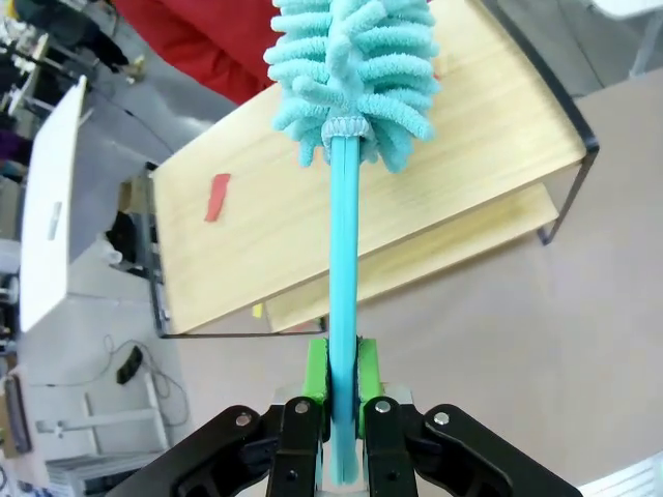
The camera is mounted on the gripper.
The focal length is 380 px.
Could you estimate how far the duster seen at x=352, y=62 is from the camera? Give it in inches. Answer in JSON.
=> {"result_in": 4.3}
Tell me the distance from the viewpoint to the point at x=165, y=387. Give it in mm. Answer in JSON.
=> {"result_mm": 1976}
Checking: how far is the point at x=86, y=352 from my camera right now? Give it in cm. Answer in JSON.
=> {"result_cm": 243.3}
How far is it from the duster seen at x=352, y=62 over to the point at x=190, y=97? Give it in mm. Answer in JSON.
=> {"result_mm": 2642}
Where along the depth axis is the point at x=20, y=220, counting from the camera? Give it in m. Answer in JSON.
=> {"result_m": 3.277}
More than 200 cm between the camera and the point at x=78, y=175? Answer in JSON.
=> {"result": true}
